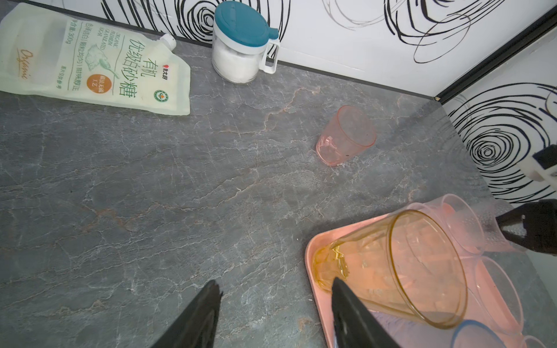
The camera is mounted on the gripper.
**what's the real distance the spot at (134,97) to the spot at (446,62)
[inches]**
30.2 inches.

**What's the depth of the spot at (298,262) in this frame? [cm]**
26.6 centimeters.

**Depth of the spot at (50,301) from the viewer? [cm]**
17.3 centimeters.

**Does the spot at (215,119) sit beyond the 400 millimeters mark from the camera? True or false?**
False.

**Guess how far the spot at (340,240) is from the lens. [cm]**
22.3 centimeters.

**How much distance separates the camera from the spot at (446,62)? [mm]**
557 millimeters.

